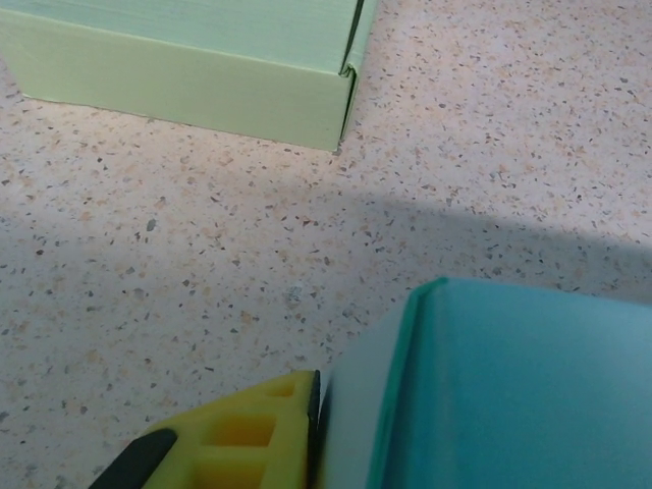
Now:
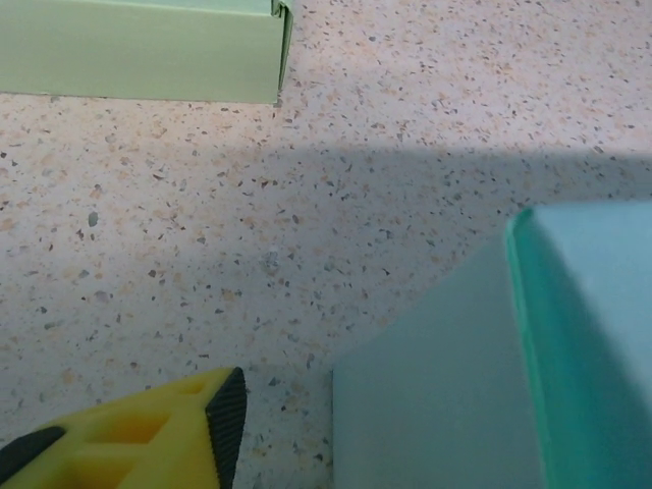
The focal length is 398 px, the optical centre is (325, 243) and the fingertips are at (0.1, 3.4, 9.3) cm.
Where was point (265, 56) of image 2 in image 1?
[330, 109]
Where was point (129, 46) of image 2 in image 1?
[216, 86]
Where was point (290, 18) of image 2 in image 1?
[357, 79]
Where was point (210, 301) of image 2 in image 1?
[229, 319]
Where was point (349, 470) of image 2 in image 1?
out of view
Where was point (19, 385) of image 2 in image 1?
[53, 354]
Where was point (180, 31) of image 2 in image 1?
[259, 78]
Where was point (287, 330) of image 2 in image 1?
[292, 364]
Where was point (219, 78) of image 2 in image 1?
[287, 122]
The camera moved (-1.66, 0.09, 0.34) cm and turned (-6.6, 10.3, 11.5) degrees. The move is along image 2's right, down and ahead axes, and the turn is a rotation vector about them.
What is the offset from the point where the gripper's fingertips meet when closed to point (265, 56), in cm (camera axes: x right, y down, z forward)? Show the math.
Match in image 1: (330, 109)
Lens distortion: small
Corrected for the turn = (330, 109) rotated by (6.6, -10.3, -11.5) degrees = (223, 62)
Shift in x = 223 - 265 = -42 px
Pixels from centre = 223 - 325 = -102 px
Depth = (focal length × move right - pixels from centre × move ahead) / shift = (398 × (-1.66) - (-102) × 0.34) / (-42) = (-660.68 - (-34.68)) / (-42) = -626 / (-42) = 14.9 cm
Right of the camera = (x - centre x) × depth / focal length = (265 - 325) × 14.9 / 398 = -2.2 cm
Down from the camera = (y - centre y) × depth / focal length = (56 - 243) × 14.9 / 398 = -7.0 cm
From the fingertips = (right, down, depth) - fingertips = (-2.2, -7.0, 14.9) - (0.1, 3.4, 9.3) = (-2.3, -10.4, 5.6) cm
Between the fingers? no
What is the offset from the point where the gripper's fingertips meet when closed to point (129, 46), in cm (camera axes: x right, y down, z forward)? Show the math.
Match in image 1: (216, 86)
Lens distortion: small
Corrected for the turn = (216, 86) rotated by (6.6, -10.3, -11.5) degrees = (87, 52)
Shift in x = 87 - 129 = -42 px
Pixels from centre = 87 - 325 = -238 px
Depth = (focal length × move right - pixels from centre × move ahead) / shift = (398 × (-1.66) - (-238) × 0.34) / (-42) = (-660.68 - (-80.92)) / (-42) = -579.76 / (-42) = 13.8 cm
Right of the camera = (x - centre x) × depth / focal length = (129 - 325) × 13.8 / 398 = -6.8 cm
Down from the camera = (y - centre y) × depth / focal length = (46 - 243) × 13.8 / 398 = -6.8 cm
From the fingertips = (right, down, depth) - fingertips = (-6.8, -6.8, 13.8) - (0.1, 3.4, 9.3) = (-6.9, -10.2, 4.5) cm
Between the fingers? no
